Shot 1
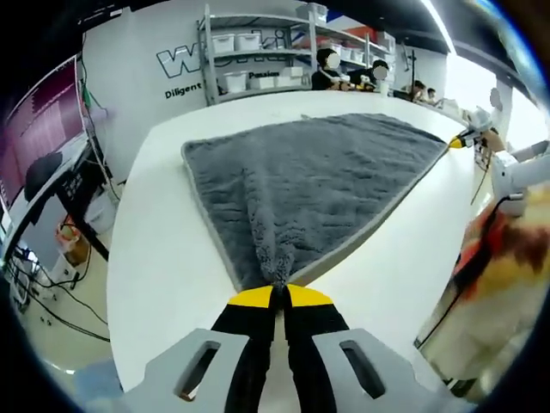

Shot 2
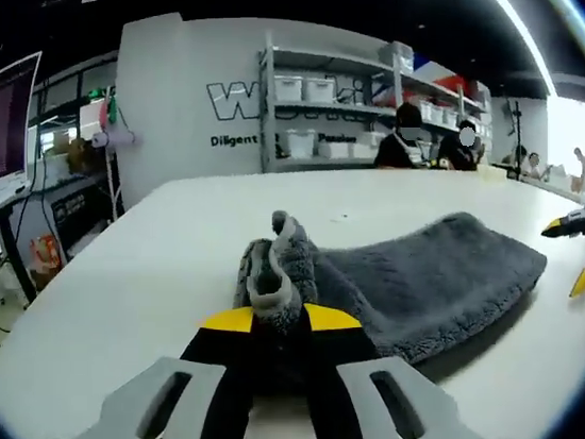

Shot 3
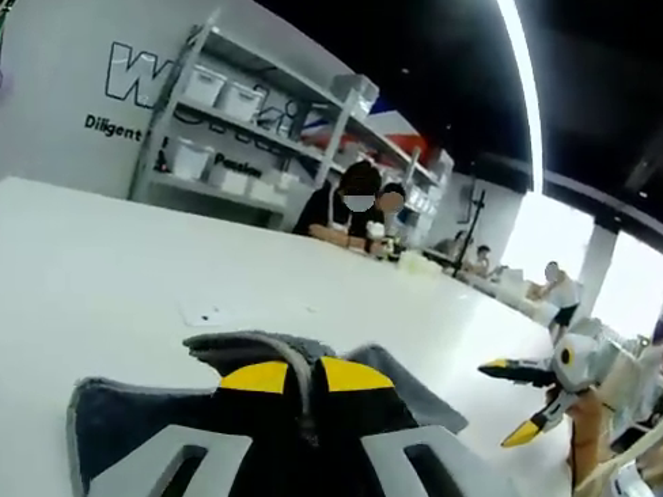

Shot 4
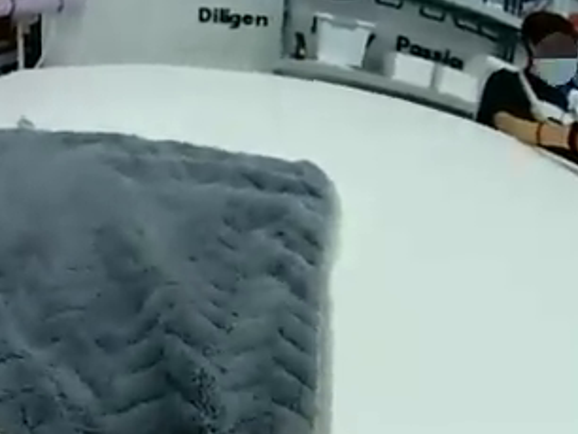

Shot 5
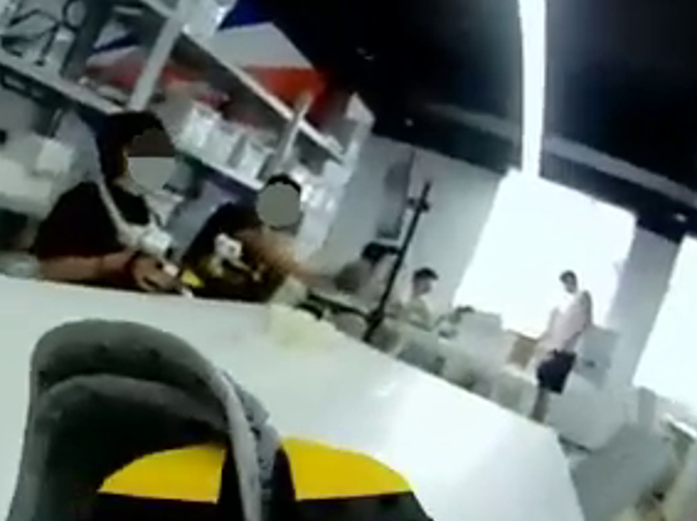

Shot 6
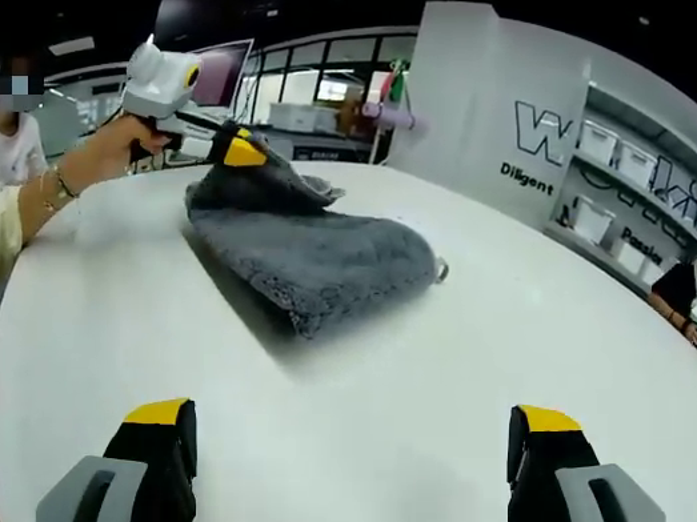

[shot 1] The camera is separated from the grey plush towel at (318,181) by 22.8 centimetres.
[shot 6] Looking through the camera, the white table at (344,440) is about 12.9 centimetres away.
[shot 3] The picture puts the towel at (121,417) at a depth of 14.5 centimetres.
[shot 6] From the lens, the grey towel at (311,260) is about 21.7 centimetres away.
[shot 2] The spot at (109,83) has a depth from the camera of 187.2 centimetres.
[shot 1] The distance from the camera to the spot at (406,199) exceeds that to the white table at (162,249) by 3.8 centimetres.
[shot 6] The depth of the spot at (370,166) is 101.7 centimetres.
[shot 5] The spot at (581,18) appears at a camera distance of 306.2 centimetres.
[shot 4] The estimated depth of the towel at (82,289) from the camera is 17.4 centimetres.
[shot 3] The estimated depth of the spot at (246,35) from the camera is 210.6 centimetres.
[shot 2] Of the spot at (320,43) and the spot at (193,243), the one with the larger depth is the spot at (320,43).
